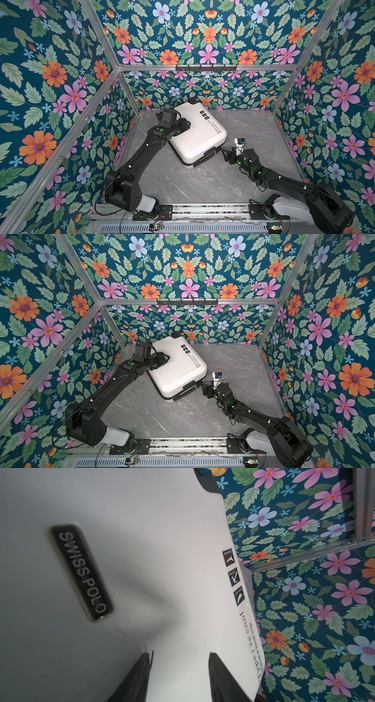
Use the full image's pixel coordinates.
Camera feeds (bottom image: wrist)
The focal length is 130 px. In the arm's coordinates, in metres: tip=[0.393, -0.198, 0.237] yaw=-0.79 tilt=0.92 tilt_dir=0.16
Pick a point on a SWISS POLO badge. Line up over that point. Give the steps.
SWISS POLO badge: pixel (81, 573)
Where the gripper would land: (167, 657)
Offset right in the picture ≈ -0.063 m
Offset up in the picture ≈ 0.053 m
Picture right, in the arm's axes = (cos(yaw), sin(yaw)) = (cos(-0.79), sin(-0.79)) = (0.704, -0.710)
Picture up, in the arm's axes = (-sin(yaw), cos(yaw)) = (0.710, 0.704)
Move = offset right × picture right + offset up × picture up = -0.063 × (0.704, -0.710) + 0.053 × (0.710, 0.704) = (-0.007, 0.082) m
Target = tip + move = (0.393, -0.198) + (-0.007, 0.082) = (0.386, -0.116) m
Distance to move = √((-0.007)² + 0.082²) = 0.082 m
Lined up already (within 0.02 m)? 0.082 ≥ 0.02, so no
